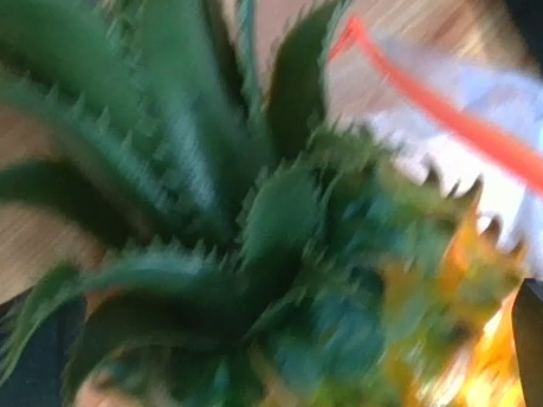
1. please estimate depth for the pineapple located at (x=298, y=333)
Approximately 12.9 cm
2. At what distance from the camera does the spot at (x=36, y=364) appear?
Approximately 12.4 cm
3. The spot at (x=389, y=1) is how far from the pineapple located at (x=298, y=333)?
Approximately 17.6 cm
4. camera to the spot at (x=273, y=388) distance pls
Approximately 13.0 cm
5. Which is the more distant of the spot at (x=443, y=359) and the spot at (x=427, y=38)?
The spot at (x=427, y=38)
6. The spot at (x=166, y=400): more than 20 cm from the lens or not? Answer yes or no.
No
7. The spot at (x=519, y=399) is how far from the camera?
Approximately 15.1 cm
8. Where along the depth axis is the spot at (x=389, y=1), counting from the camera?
Approximately 27.3 cm
